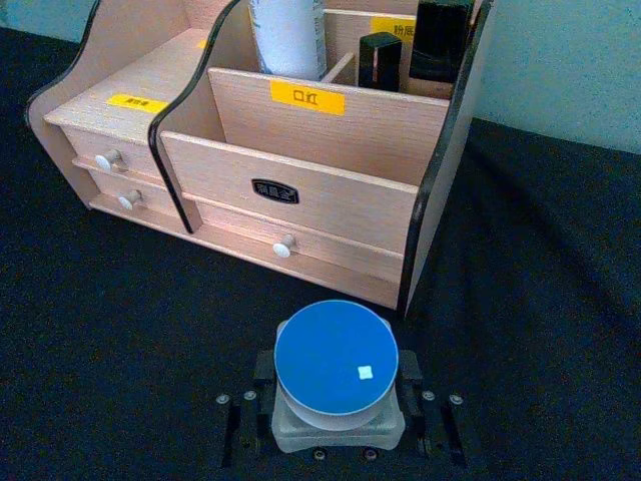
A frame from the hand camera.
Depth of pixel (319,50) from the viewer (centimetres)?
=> 24.8 centimetres.
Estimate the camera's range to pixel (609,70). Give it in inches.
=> 12.4 inches.
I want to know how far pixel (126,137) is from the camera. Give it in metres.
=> 0.253 metres.
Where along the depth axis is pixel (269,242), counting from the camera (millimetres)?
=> 276 millimetres.
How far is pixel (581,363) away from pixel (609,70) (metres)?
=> 0.245 metres.
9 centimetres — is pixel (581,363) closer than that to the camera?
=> No.
